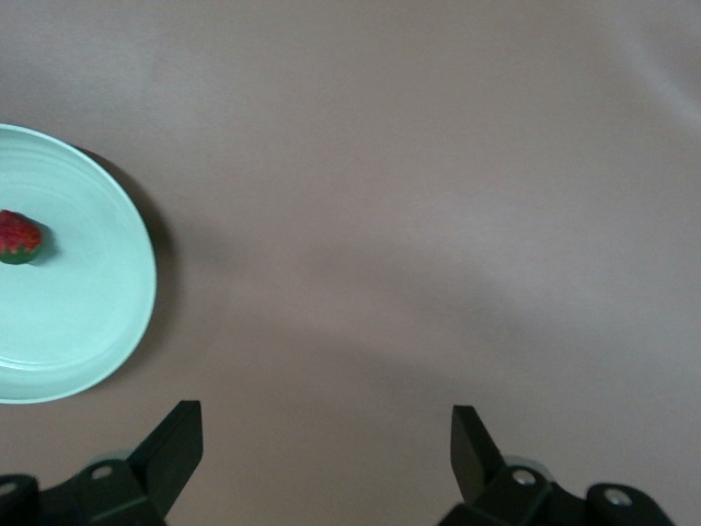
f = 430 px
To tow the pale mint-green plate near (77, 306) further from the centre of the photo, which side of it should the rope be tied to, right or left?
Answer:
left
Would turning the camera to the left make the strawberry near (20, 236) drift toward the edge of the frame?
Answer:
no
